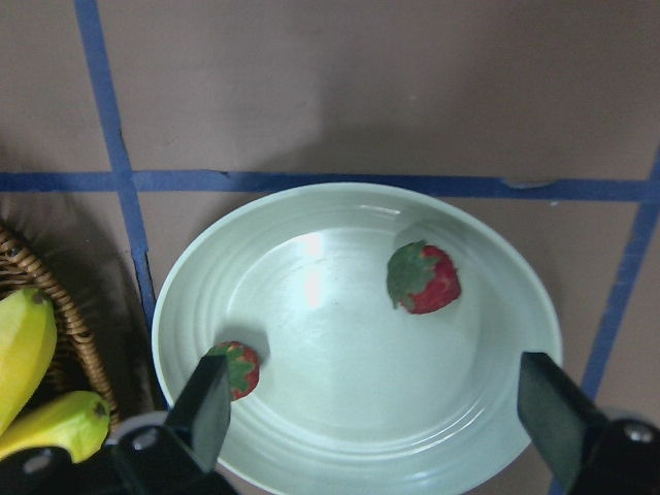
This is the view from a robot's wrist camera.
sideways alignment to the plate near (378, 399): Right 0.9 centimetres.
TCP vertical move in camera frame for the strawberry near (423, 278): Up.
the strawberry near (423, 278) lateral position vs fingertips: Right 2.3 centimetres.
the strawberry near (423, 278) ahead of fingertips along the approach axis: 4.8 centimetres.
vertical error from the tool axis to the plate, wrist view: Down 6.5 centimetres.
